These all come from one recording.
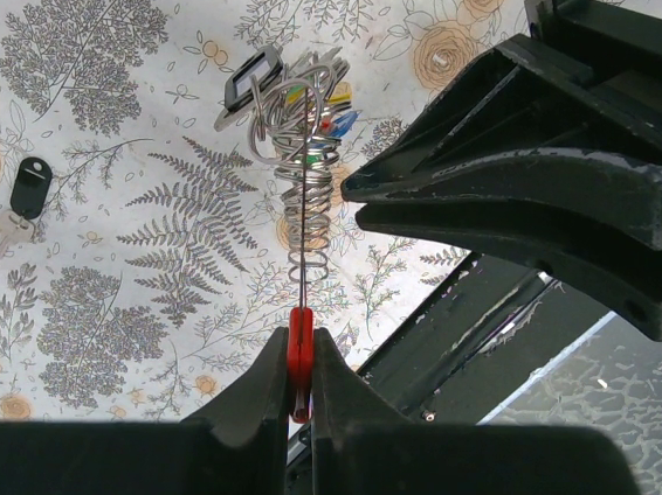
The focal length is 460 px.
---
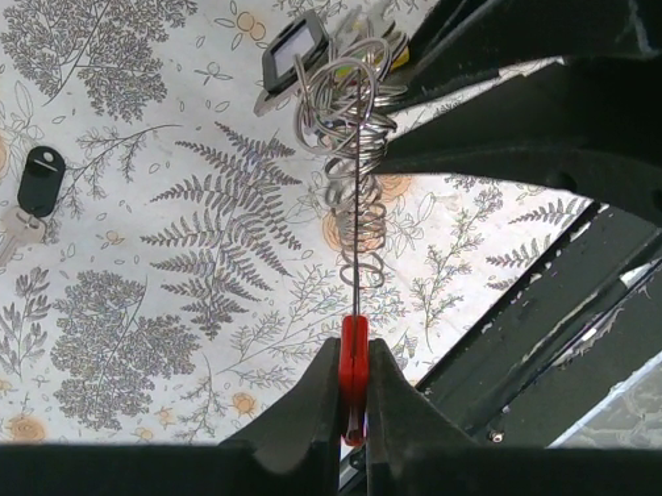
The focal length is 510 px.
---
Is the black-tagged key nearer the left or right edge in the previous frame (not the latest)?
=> left
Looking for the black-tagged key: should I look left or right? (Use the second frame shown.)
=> left
